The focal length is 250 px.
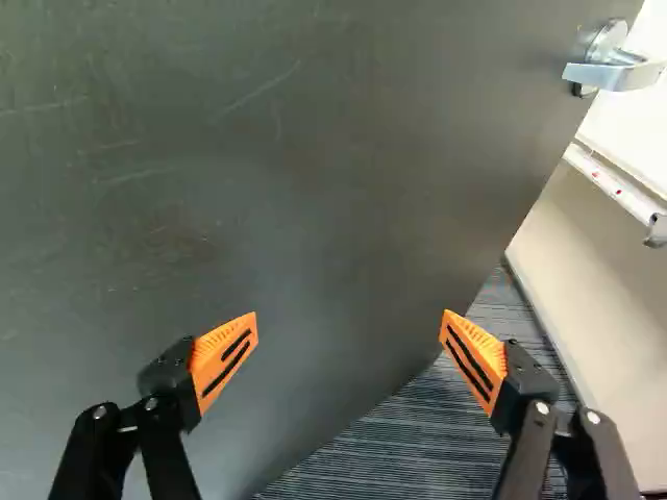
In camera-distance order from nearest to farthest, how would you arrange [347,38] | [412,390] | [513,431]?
[513,431]
[347,38]
[412,390]

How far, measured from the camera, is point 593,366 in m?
0.91

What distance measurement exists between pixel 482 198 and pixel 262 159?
344 mm

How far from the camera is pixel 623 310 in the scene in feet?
2.75

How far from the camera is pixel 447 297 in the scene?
60.0 centimetres

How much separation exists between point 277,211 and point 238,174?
0.04 meters

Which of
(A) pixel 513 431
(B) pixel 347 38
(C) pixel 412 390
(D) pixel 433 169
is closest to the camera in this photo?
(A) pixel 513 431

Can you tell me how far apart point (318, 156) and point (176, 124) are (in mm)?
94

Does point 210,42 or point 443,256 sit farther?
point 443,256

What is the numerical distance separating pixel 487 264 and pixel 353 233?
47.4 centimetres

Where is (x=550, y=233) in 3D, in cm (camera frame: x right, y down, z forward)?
(101.2, -13.5, 119.5)

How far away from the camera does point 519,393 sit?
0.351ft

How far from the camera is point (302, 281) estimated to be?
0.28 metres

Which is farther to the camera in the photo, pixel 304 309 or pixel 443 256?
pixel 443 256

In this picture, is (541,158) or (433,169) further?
(541,158)

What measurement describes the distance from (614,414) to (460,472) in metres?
0.57

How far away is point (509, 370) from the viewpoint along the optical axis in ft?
0.38

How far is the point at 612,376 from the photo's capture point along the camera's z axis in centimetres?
84.1

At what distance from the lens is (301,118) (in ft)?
0.56

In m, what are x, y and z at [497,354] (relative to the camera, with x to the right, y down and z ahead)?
(0.082, 0.049, 0.130)

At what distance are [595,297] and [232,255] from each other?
1306 millimetres

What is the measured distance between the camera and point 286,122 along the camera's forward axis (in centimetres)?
16.8

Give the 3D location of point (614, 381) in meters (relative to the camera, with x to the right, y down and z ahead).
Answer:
(0.950, 0.420, 0.833)
